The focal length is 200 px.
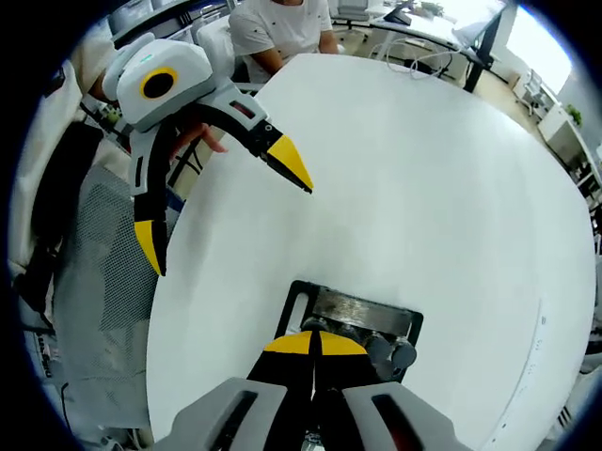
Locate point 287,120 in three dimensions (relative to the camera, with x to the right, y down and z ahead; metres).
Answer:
(-0.036, -0.175, 0.261)

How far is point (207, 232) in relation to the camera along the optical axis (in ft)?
0.718

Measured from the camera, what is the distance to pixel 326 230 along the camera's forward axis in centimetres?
20.6

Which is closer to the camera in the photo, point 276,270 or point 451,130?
point 276,270

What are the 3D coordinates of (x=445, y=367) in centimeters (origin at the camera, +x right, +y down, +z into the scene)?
(14.8, 14.4, 14.7)

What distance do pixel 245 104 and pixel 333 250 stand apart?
0.159m

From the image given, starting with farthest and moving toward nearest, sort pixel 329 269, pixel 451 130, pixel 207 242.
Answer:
1. pixel 451 130
2. pixel 207 242
3. pixel 329 269

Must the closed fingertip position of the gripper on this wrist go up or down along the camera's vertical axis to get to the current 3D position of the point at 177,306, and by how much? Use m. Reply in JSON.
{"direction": "down", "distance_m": 0.024}

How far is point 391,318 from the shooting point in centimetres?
13.7

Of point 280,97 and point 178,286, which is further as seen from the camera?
point 280,97

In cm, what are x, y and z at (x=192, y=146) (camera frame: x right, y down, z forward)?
(-88.6, -68.2, 118.0)

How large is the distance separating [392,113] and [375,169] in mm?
129

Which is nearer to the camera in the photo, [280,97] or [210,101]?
[210,101]

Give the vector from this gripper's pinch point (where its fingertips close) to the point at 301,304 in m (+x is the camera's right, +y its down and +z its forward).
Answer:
(-0.013, 0.003, 0.059)

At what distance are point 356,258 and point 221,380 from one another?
8.10 inches

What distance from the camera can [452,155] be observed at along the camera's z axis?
0.221 meters

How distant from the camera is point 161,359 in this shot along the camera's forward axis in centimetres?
17.5

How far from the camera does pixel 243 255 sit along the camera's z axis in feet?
0.677

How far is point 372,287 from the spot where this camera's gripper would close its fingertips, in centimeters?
8.3

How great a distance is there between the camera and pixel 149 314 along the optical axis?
0.221m

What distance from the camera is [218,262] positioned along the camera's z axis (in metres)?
0.206

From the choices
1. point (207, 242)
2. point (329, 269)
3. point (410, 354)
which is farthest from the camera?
point (207, 242)

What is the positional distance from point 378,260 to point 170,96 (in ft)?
0.777

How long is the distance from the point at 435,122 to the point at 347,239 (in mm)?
261

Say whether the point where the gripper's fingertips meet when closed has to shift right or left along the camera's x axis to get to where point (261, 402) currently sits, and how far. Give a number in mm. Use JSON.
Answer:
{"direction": "left", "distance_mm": 19}

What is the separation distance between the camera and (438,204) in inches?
7.97

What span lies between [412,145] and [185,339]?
1.277 ft
